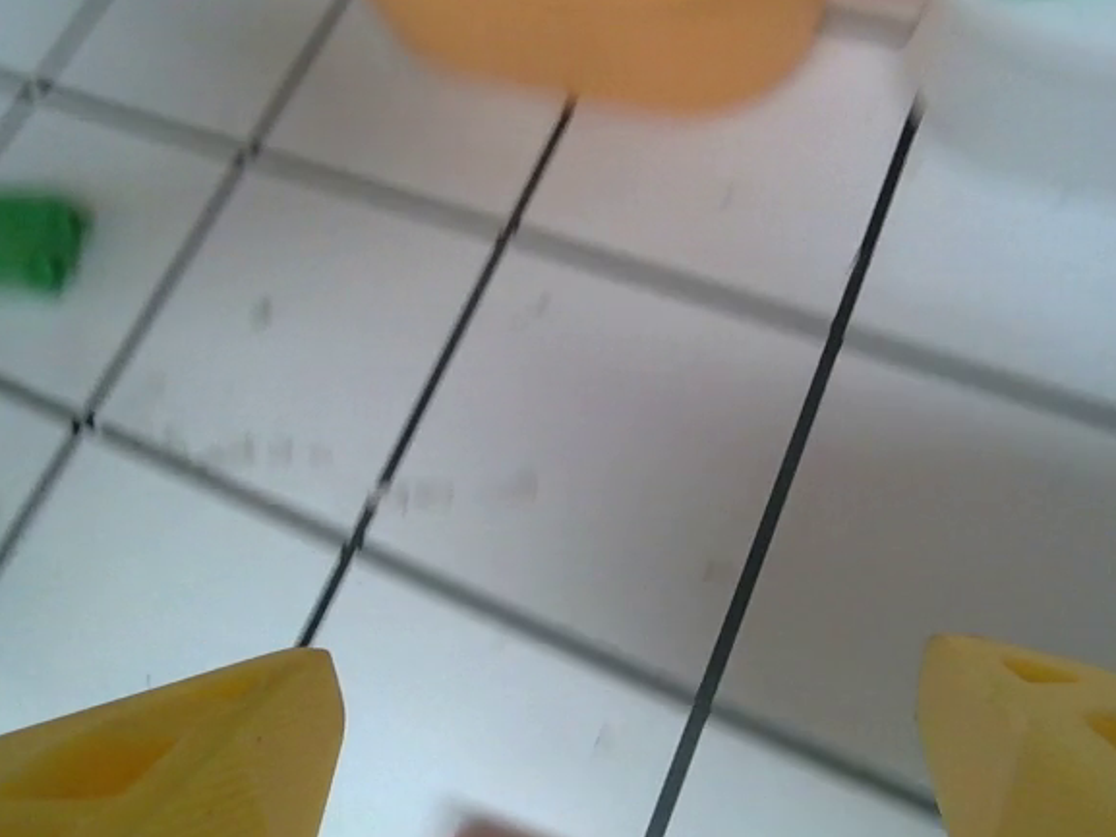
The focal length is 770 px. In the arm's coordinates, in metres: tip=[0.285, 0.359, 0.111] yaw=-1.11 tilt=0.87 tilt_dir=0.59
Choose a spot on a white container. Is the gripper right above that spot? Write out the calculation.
White container: at (1087, 82)
Going straight down, the gripper lands at: (687, 701)
Gap right in the picture ≈ 0.094 m
Gap up in the picture ≈ 0.116 m
Picture right, in the arm's axes = (cos(yaw), sin(yaw)) = (cos(-1.11), sin(-1.11)) = (0.445, -0.896)
Picture up, in the arm's axes = (-sin(yaw), cos(yaw)) = (0.896, 0.445)
Move = gap right × picture right + gap up × picture up = 0.094 × (0.445, -0.896) + 0.116 × (0.896, 0.445) = (0.146, -0.033) m
Target = tip + move = (0.285, 0.359) + (0.146, -0.033) = (0.431, 0.326) m
Length of the move = √(0.146² + (-0.033)²) = 0.150 m
Lined up (within 0.02 m)? 0.150 ≥ 0.02, so no
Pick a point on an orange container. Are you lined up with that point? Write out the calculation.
Orange container: at (594, 14)
Going straight down, the gripper lands at: (687, 701)
Gap right in the picture ≈ -0.009 m
Gap up in the picture ≈ 0.154 m
Picture right, in the arm's axes = (cos(yaw), sin(yaw)) = (cos(-1.11), sin(-1.11)) = (0.445, -0.896)
Picture up, in the arm's axes = (-sin(yaw), cos(yaw)) = (0.896, 0.445)
Move = gap right × picture right + gap up × picture up = -0.009 × (0.445, -0.896) + 0.154 × (0.896, 0.445) = (0.134, 0.077) m
Target = tip + move = (0.285, 0.359) + (0.134, 0.077) = (0.419, 0.436) m
Length of the move = √(0.134² + 0.077²) = 0.155 m
Lined up (within 0.02 m)? 0.155 ≥ 0.02, so no
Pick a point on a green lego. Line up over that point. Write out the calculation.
Green lego: at (39, 230)
Going straight down, the gripper lands at: (687, 701)
Gap right in the picture ≈ -0.194 m
Gap up in the picture ≈ 0.141 m
Picture right, in the arm's axes = (cos(yaw), sin(yaw)) = (cos(-1.11), sin(-1.11)) = (0.445, -0.896)
Picture up, in the arm's axes = (-sin(yaw), cos(yaw)) = (0.896, 0.445)
Move = gap right × picture right + gap up × picture up = -0.194 × (0.445, -0.896) + 0.141 × (0.896, 0.445) = (0.040, 0.237) m
Target = tip + move = (0.285, 0.359) + (0.040, 0.237) = (0.325, 0.596) m
Length of the move = √(0.040² + 0.237²) = 0.240 m
Already lined up (within 0.02 m)? 0.240 ≥ 0.02, so no
